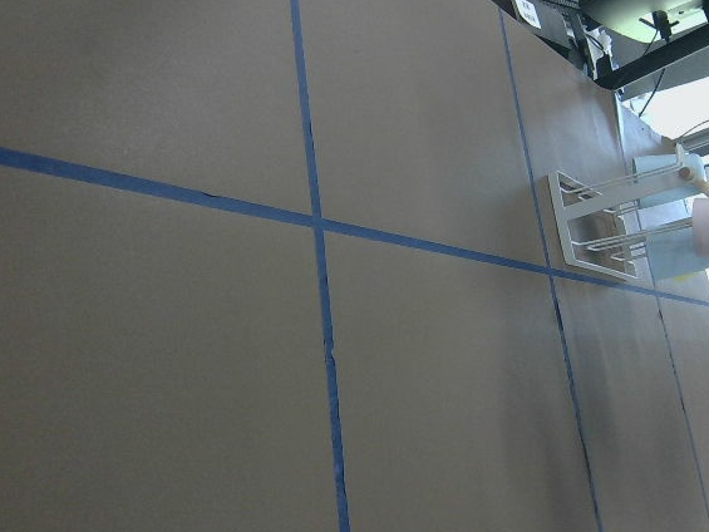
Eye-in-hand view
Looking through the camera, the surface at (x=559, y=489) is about 62.0 cm away.
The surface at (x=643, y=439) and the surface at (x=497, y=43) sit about 58.9 cm from each other.
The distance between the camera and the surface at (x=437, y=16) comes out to 69.4 cm.
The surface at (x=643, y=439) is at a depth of 81.1 cm.
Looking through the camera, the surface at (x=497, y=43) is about 80.3 cm away.
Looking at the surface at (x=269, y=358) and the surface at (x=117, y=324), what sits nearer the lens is the surface at (x=117, y=324).
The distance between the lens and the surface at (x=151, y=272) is 35.0 cm.
